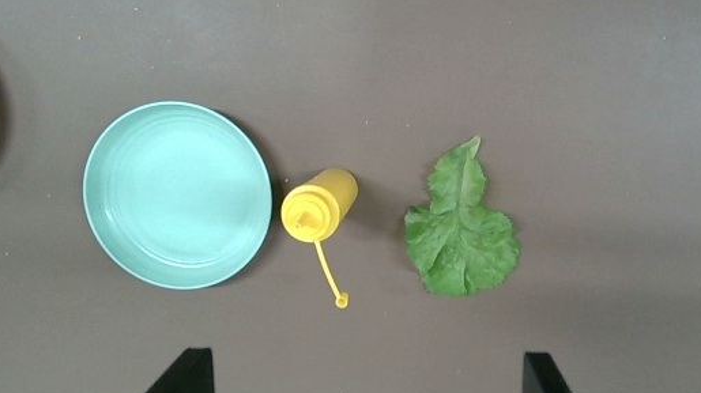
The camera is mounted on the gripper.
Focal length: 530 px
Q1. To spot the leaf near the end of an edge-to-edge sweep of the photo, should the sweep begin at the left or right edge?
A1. left

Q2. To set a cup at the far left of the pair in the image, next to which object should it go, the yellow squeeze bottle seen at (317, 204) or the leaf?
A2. the yellow squeeze bottle

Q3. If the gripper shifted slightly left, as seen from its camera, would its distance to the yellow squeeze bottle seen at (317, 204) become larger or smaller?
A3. smaller

